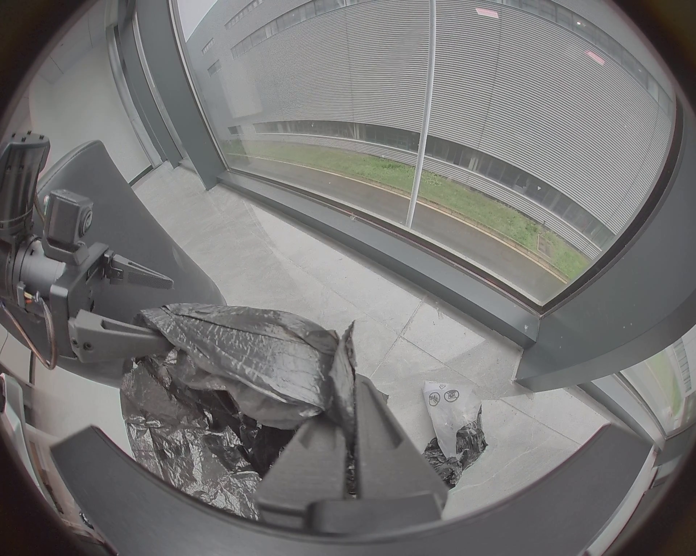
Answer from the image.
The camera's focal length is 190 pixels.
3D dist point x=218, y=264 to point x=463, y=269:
680 mm
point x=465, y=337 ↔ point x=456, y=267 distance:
152 mm
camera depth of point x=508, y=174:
215 mm
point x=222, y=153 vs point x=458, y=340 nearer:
Point x=458, y=340
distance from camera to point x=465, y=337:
347 mm
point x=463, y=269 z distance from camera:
382 mm
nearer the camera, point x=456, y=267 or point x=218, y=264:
Point x=456, y=267
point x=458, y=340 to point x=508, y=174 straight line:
320 mm
